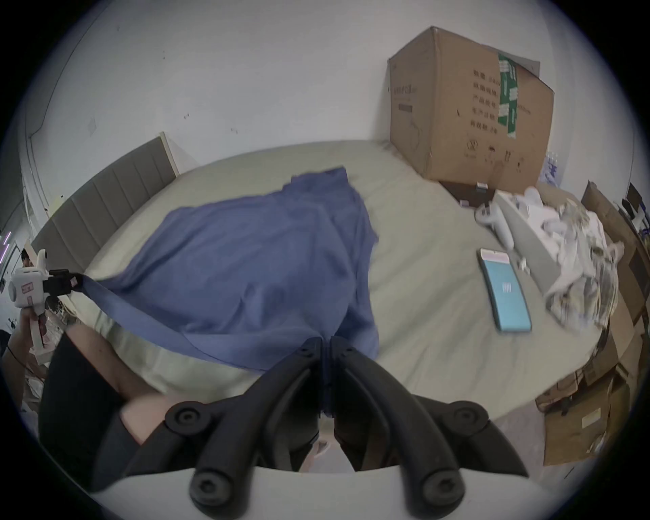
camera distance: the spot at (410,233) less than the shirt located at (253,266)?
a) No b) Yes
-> a
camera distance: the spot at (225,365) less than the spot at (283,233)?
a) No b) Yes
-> b
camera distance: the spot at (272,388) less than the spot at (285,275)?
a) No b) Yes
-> b
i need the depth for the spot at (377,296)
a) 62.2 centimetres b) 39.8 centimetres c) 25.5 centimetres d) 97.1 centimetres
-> c
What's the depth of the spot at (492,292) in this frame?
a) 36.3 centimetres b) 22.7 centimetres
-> b
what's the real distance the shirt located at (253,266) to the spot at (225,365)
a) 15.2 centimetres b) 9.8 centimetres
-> a
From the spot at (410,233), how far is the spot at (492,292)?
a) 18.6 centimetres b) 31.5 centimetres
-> a
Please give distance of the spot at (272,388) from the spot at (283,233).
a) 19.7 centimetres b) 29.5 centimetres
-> b
